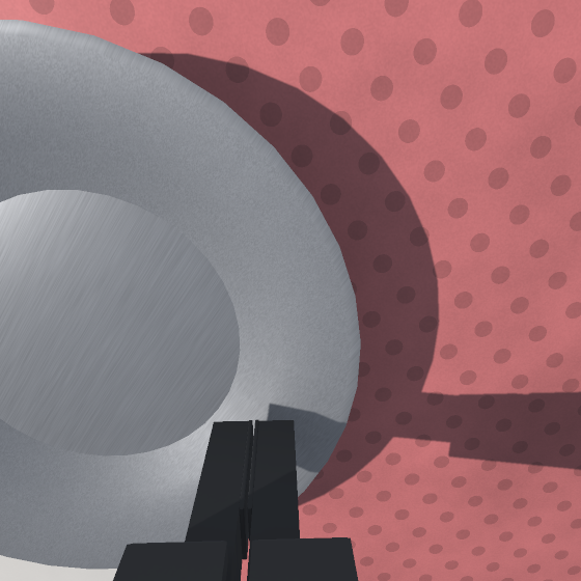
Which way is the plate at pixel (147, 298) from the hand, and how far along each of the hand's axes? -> left by 37 mm, up by 47 mm, forward by 18 mm
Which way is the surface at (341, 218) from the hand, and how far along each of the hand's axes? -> right by 31 mm, up by 74 mm, forward by 23 mm
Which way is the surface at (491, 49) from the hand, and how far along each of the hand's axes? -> right by 73 mm, up by 125 mm, forward by 23 mm
